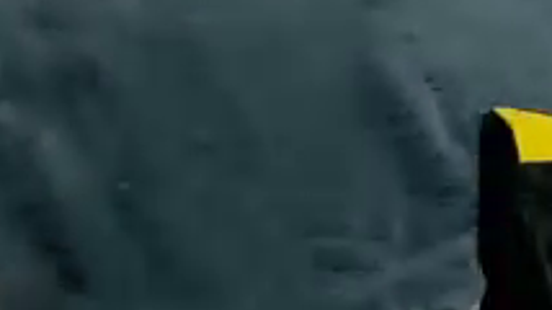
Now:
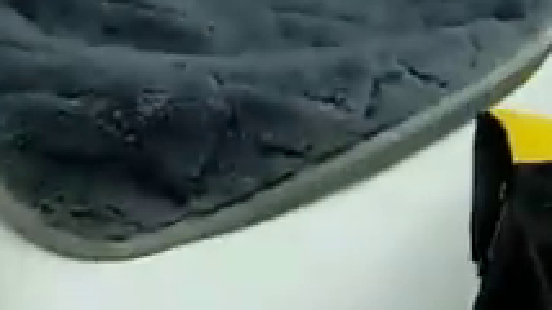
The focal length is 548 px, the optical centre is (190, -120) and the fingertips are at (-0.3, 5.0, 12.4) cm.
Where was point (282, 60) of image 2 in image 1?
[307, 299]
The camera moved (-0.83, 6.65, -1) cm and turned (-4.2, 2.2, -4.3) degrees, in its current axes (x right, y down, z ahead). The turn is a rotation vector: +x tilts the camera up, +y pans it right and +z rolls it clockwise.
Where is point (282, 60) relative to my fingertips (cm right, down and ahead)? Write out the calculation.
In image 1: (307, 299)
Lens distortion: too large to triangulate
Estimated depth ≈ 15.0 cm
Right of the camera ≈ 2.7 cm
Down from the camera ≈ 5.2 cm
From the fingertips = (right, down, depth) − fingertips = (2.7, 5.2, 15.0) − (-0.3, 5.0, 12.4) = (3.0, 0.2, 2.6) cm
Between the fingers? no
